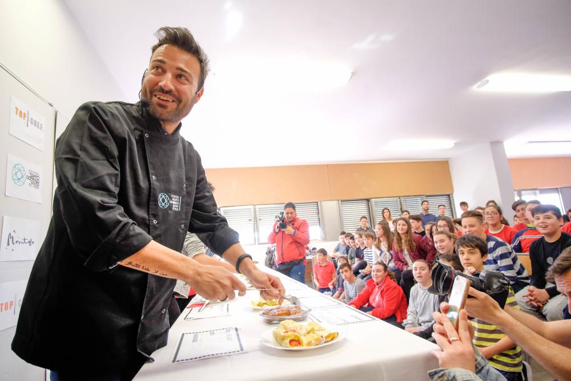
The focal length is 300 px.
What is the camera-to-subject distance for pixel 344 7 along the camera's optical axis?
8.17ft

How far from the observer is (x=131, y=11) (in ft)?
7.69

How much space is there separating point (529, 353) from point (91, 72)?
136 inches

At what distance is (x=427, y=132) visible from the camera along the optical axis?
5.73 meters

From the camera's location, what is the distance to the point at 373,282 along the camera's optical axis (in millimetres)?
3268

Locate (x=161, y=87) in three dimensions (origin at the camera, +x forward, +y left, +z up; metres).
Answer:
(0.90, 0.37, 0.31)

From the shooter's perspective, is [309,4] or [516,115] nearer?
[309,4]

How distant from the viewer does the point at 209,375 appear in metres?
0.67

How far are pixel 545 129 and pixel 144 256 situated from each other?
7898mm

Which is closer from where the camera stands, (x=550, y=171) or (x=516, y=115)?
(x=516, y=115)

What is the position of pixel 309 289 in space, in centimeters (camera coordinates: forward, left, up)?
(175, -14, -58)

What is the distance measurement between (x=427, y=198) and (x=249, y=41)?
268 inches

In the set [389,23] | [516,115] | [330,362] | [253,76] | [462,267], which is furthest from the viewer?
[516,115]

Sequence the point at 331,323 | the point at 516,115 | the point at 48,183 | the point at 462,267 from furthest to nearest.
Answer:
the point at 516,115
the point at 462,267
the point at 48,183
the point at 331,323

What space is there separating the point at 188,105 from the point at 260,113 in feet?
11.8

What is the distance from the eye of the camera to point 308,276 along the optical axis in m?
6.66

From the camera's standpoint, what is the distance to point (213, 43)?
2820 millimetres

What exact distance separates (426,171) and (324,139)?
3.77 meters

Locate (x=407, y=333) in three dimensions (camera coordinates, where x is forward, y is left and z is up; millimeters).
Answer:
(843, -345, -403)

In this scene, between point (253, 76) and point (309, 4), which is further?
point (253, 76)

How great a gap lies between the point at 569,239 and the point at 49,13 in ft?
14.3

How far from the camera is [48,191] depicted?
1.83 metres

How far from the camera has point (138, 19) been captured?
96.3 inches
